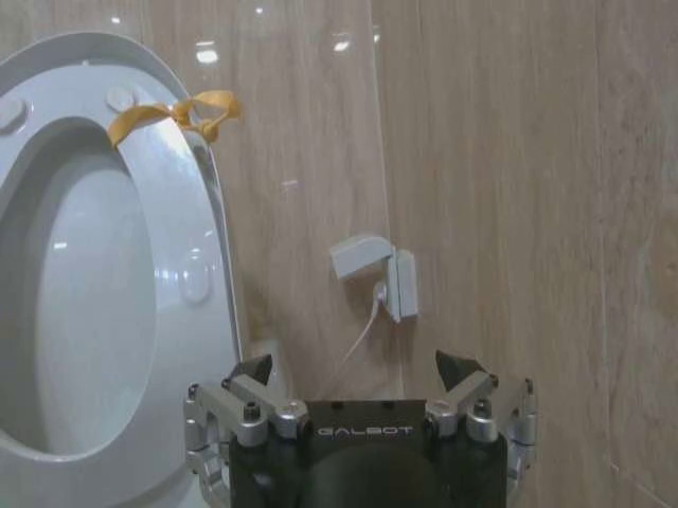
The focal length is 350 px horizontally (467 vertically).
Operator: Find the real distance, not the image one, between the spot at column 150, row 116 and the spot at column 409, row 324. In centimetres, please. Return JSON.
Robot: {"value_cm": 52.8}
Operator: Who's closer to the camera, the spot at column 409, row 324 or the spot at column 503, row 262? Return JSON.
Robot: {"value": "spot at column 503, row 262"}
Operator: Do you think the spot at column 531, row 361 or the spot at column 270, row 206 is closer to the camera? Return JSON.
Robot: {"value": "spot at column 531, row 361"}
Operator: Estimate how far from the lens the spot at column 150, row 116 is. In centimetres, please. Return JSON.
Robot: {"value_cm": 43.4}
